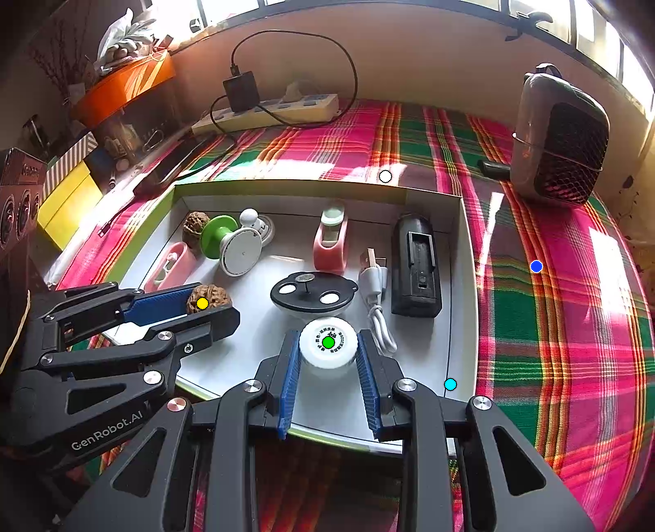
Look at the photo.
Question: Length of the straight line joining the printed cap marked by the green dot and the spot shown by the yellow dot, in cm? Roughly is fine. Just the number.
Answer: 8

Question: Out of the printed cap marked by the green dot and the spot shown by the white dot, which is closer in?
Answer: printed cap marked by the green dot

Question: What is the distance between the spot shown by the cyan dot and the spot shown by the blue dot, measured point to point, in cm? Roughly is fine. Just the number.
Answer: 12

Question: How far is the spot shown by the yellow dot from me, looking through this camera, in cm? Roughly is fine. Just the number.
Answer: 13

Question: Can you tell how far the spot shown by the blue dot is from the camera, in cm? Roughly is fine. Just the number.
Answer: 14

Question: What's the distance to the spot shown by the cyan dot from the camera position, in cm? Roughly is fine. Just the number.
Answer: 11

